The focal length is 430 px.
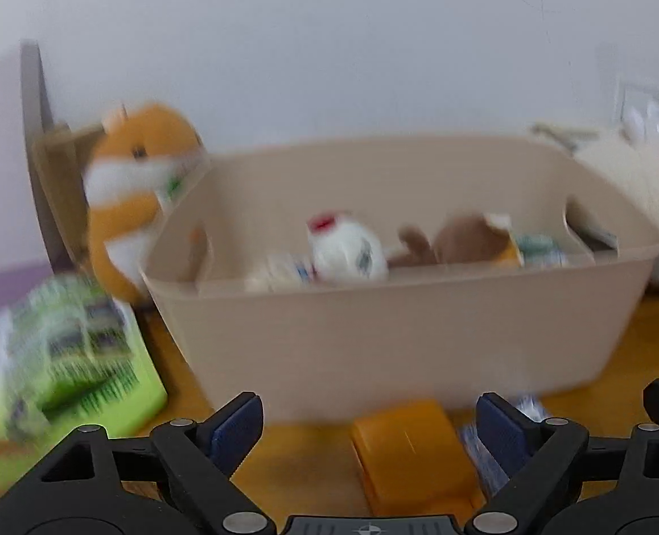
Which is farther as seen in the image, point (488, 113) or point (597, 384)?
point (488, 113)

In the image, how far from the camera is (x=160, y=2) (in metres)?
0.414

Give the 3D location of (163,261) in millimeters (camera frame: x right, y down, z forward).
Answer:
(-97, -4, 234)

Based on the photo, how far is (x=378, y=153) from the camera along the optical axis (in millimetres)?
352

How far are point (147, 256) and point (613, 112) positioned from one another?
0.617 meters

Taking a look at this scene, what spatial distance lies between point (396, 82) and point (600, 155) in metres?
0.262

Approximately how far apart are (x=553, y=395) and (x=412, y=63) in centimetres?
40.6

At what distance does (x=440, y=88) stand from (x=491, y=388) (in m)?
0.395

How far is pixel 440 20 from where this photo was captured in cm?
43.8

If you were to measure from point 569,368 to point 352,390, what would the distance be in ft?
0.448

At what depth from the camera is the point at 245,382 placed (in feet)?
0.722

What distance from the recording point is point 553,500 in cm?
6.2

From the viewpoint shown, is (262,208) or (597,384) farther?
(262,208)

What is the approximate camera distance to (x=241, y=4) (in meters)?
0.426

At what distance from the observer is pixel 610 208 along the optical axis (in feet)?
0.827

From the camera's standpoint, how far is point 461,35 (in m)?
0.447

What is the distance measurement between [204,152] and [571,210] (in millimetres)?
314

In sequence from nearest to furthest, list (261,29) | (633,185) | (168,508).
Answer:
(168,508) < (633,185) < (261,29)

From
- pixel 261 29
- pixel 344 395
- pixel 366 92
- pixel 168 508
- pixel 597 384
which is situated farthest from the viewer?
pixel 366 92

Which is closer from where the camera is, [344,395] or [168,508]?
[168,508]

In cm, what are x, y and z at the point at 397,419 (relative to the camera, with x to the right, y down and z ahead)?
(3.5, 8.0, 21.0)

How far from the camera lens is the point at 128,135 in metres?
0.308

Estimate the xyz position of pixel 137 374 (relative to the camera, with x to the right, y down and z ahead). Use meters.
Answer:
(-0.146, 0.078, 0.288)
